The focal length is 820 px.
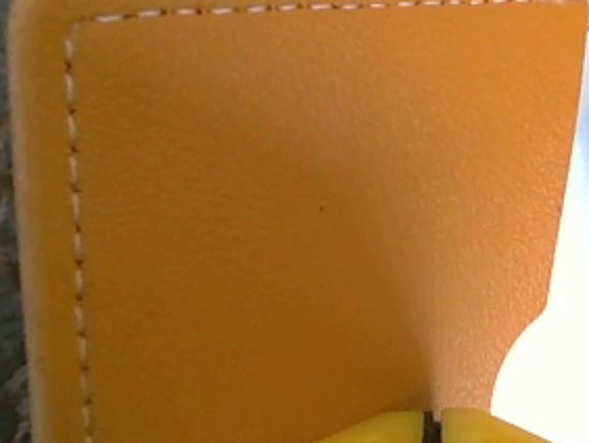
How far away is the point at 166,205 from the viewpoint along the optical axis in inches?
2.75

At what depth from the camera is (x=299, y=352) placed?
0.080 meters

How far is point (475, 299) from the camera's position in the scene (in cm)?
8.9

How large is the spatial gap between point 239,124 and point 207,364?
0.071 feet

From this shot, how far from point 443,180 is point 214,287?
2.5cm

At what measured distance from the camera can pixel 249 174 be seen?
72 mm

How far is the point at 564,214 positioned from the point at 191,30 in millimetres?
49

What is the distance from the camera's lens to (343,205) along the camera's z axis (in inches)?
3.02

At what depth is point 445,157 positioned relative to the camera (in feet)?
0.264

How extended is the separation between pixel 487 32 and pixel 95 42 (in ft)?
0.121

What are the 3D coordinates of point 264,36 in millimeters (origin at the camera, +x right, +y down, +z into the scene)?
(-2, -15, 69)

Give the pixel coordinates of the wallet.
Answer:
(308, 191)

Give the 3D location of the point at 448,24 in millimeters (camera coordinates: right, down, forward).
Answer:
(14, -19, 75)

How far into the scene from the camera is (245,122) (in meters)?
0.070

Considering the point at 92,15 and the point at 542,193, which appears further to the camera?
the point at 542,193

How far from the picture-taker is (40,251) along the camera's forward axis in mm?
67
